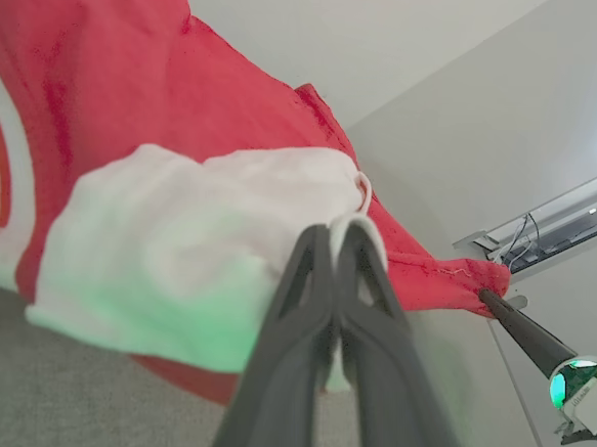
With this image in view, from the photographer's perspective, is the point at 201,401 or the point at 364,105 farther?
the point at 364,105

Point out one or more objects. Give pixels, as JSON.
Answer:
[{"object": "garment", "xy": [99, 59]}]

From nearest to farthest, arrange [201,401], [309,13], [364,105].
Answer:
[201,401], [309,13], [364,105]

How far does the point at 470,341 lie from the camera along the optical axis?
22.81 inches

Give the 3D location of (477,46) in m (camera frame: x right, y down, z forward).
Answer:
(0.264, -0.263, 0.697)

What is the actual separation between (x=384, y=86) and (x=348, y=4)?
0.593 ft

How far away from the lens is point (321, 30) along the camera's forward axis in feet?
2.056

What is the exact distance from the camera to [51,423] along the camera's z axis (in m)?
0.174

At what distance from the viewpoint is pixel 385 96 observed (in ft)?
2.541

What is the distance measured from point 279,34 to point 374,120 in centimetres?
27.7

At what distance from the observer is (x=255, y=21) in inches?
23.33

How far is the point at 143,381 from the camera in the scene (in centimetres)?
20.7

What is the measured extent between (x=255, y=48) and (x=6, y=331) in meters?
0.526

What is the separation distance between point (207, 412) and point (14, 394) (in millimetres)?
80

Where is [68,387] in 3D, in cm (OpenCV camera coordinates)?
(-8.0, 5.7, 18.3)

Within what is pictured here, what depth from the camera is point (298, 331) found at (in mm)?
76

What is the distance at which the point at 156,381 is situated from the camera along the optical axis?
0.694 feet
